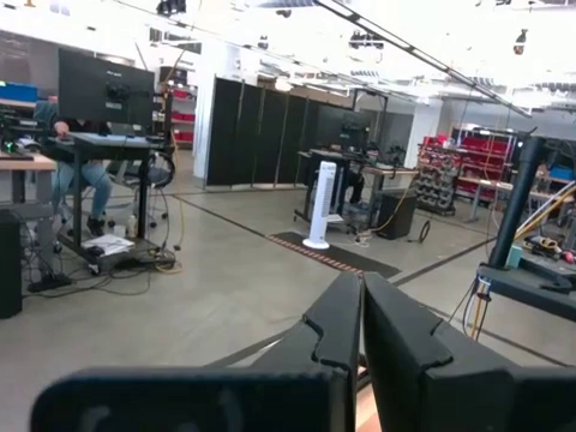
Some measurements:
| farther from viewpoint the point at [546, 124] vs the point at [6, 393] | The point at [546, 124] |
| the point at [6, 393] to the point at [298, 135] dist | 4.84 metres |
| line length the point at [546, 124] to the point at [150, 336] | 5.15 metres |
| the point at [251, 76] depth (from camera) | 5.50 metres |
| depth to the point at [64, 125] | 2.81 metres |
